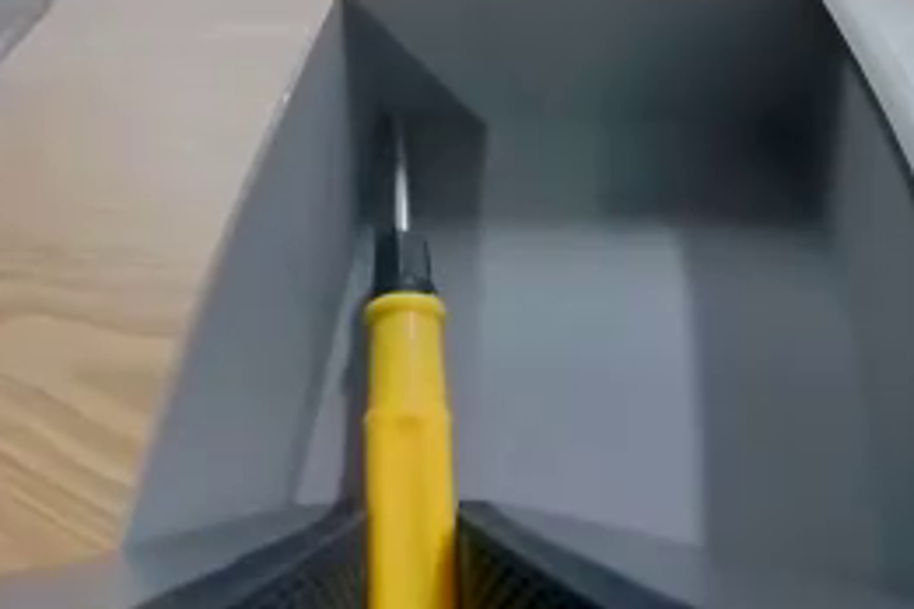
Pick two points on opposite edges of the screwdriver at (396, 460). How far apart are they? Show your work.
True size ≈ 2.0 cm
Opposite edges: (361, 462), (452, 457)
Apparent size = √((452 − 361)² + (462 − 457)²) = 91 px
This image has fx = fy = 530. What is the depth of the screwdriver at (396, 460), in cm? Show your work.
Depth = focal length × true size ÷ apparent size = 530 × 2.0 ÷ 91 = 11.6 cm
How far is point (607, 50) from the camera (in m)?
0.136
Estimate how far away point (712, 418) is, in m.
0.110
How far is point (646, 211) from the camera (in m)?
0.143
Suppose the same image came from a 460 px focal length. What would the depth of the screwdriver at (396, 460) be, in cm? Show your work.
Depth = focal length × true size ÷ apparent size = 460 × 2.0 ÷ 91 = 10.1 cm
